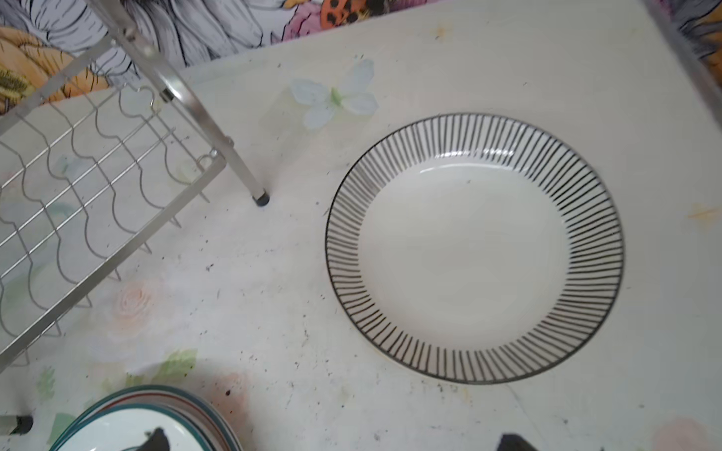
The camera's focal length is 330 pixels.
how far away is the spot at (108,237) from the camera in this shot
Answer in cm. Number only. 36
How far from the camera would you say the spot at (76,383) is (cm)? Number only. 29
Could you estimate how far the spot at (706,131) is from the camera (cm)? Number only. 33
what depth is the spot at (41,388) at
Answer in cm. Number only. 29
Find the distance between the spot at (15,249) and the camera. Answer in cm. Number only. 38
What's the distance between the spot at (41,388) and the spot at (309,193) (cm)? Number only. 33
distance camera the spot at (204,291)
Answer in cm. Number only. 32
